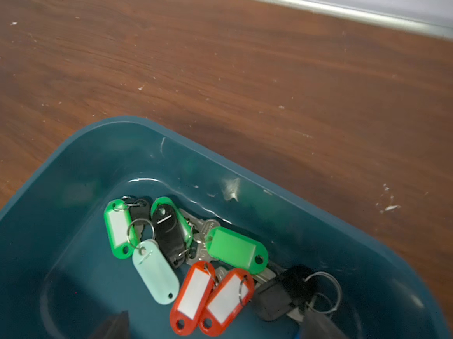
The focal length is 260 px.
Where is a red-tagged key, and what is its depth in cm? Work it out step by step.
Location: (199, 282)
Opposite edges: (179, 292), (205, 303)
Size in the image = sqrt((205 - 179)**2 + (303 - 292)**2) = 28 px
Physical size ~ 2.0 cm
Distance = focal length * physical size / size in the image = 260 * 2.0 / 28 = 18.6 cm
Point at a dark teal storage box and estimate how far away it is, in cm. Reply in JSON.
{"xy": [41, 282], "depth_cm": 20.2}
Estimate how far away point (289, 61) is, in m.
0.302
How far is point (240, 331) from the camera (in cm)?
18.4
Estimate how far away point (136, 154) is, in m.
0.225
